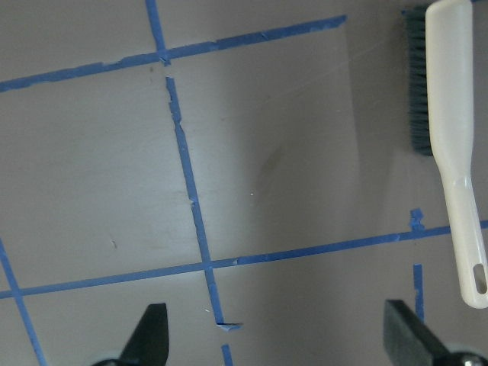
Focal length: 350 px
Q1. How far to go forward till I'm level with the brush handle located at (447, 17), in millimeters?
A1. 147 millimeters

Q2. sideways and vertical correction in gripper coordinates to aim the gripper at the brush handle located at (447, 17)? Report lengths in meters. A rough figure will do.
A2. 0.15 meters to the right and 0.18 meters up

